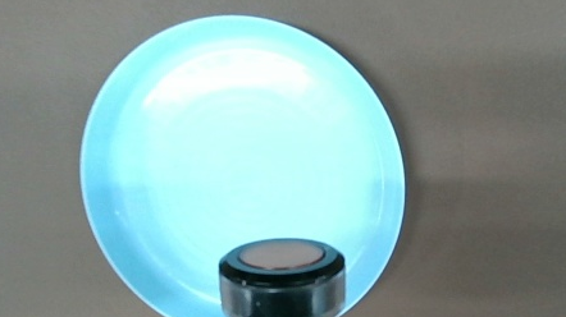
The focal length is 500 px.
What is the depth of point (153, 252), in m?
0.306
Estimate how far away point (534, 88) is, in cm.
25.8
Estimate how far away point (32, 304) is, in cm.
33.7
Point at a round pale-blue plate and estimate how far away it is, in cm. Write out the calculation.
Position in the image: (211, 150)
Endpoints: (84, 207), (397, 139)
Size in the image = sqrt((397 - 84)^2 + (207 - 139)^2) = 320 px
Real size: about 18.3 cm
Depth = focal length * real size / size in the image = 500 * 18.3 / 320 = 28.6 cm
